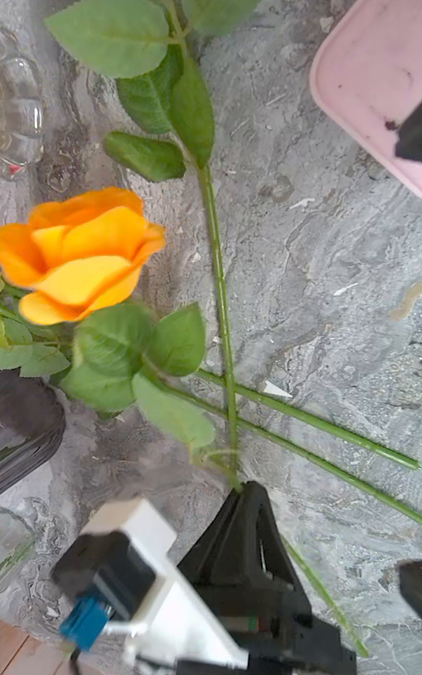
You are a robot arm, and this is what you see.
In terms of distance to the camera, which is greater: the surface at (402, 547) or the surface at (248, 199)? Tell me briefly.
Probably the surface at (402, 547).
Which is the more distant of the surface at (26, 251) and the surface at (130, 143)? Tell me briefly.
The surface at (130, 143).
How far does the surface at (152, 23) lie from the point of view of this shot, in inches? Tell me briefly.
8.9 inches, roughly.
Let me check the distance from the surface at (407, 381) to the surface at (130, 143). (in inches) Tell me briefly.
About 8.3 inches, straight-line.
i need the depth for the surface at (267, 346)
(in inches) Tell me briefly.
Maybe 12.5 inches.
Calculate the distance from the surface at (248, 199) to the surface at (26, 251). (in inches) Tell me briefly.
roughly 5.2 inches
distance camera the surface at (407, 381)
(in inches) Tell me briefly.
Depth: 11.8 inches.
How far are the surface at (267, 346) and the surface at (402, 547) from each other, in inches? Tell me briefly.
7.4 inches
